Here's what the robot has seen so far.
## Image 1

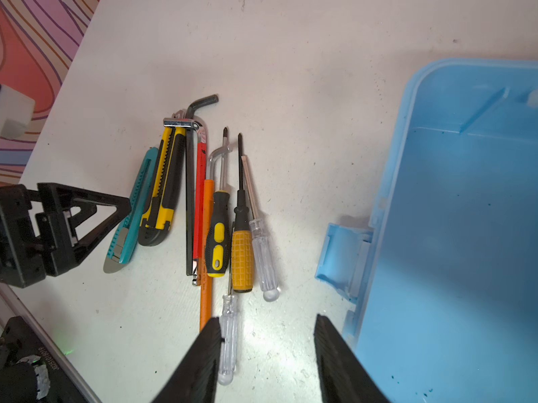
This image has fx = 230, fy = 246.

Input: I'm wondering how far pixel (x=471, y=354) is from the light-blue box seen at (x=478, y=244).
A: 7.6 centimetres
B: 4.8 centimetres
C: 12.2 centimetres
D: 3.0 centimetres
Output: A: 7.6 centimetres
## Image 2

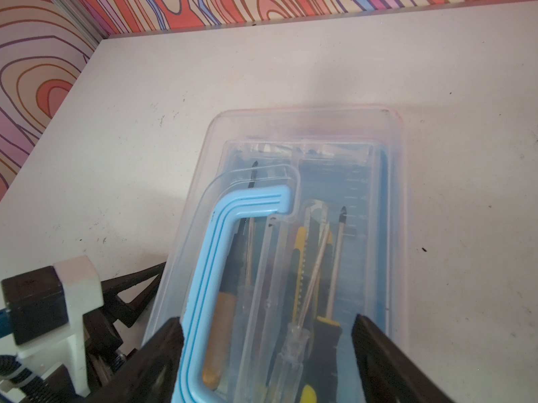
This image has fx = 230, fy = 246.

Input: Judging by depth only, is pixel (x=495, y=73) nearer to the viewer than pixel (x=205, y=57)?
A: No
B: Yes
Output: B: Yes
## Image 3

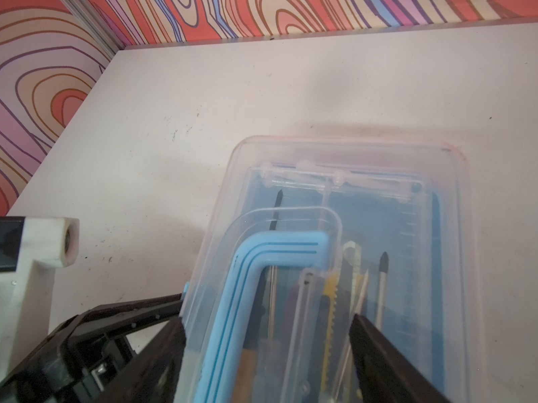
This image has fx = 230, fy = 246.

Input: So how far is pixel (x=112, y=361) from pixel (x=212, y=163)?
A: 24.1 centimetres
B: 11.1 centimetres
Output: A: 24.1 centimetres
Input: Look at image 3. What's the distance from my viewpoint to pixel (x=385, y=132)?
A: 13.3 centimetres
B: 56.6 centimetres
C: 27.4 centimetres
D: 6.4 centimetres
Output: C: 27.4 centimetres
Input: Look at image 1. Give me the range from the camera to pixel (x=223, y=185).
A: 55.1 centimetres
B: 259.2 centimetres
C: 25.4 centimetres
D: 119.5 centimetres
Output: C: 25.4 centimetres
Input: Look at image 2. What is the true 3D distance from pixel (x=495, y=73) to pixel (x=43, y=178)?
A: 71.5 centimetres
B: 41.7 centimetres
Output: A: 71.5 centimetres
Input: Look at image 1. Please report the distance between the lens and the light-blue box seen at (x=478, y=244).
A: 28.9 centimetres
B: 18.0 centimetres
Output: B: 18.0 centimetres
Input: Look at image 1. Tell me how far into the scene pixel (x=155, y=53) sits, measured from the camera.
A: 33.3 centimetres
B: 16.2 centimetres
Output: A: 33.3 centimetres
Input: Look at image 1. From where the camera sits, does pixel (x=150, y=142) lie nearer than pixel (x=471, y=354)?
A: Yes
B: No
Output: B: No
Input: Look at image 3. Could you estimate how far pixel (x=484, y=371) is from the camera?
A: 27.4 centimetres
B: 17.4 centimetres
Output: B: 17.4 centimetres
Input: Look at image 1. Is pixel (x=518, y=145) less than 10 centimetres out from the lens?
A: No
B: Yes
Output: A: No
